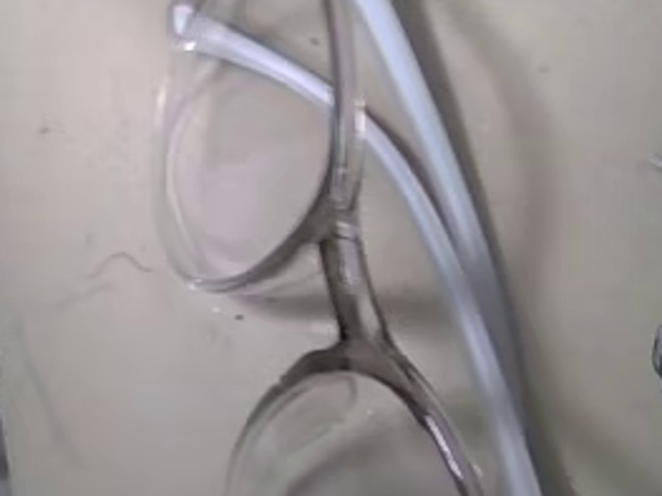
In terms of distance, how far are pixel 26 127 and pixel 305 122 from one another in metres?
0.05

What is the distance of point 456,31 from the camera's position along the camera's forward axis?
149 mm

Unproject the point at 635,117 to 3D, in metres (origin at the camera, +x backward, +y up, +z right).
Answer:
(-0.135, 0.017, 0.040)

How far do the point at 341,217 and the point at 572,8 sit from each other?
43 millimetres

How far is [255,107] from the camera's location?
15.8 cm

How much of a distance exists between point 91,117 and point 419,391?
0.08 meters

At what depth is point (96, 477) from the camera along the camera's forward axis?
0.15 m

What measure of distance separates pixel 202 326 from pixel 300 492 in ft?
0.10

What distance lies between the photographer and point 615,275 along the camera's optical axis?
129 mm

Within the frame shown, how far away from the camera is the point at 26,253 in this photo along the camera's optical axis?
165 millimetres

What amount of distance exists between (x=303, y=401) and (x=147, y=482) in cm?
2.7

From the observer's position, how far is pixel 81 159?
168 millimetres

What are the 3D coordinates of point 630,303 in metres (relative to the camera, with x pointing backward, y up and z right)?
(-0.128, -0.007, 0.037)

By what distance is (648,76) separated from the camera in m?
0.14

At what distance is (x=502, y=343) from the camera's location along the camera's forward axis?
131mm

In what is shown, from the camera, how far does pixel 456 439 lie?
5.06 inches

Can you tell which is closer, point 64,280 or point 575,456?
point 575,456

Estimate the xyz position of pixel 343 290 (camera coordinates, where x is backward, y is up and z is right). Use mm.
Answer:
(-138, -6, 2)

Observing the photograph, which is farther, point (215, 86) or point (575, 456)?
point (215, 86)

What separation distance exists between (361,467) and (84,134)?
0.08 m
